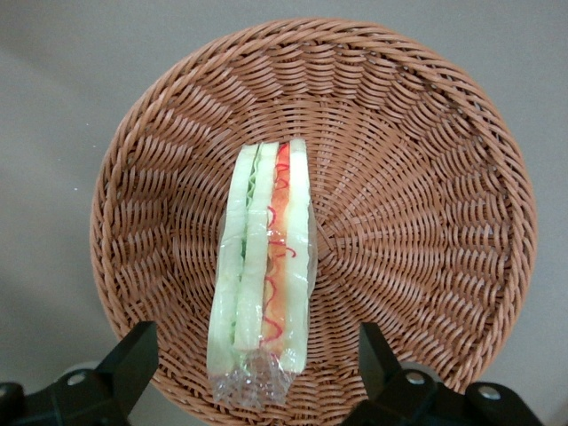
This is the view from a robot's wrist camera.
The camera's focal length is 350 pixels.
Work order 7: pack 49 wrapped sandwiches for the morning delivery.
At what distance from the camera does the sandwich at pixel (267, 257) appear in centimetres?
It's 18.5 centimetres away.
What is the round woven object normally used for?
Holding or carrying things
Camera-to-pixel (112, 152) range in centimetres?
The camera is 21.9 centimetres from pixel (112, 152).
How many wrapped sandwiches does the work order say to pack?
49 wrapped sandwiches
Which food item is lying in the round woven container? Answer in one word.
Sandwich
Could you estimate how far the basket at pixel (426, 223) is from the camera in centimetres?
I'd say 26.0 centimetres.
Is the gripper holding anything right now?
No, its jaws are open and nothing is between them.
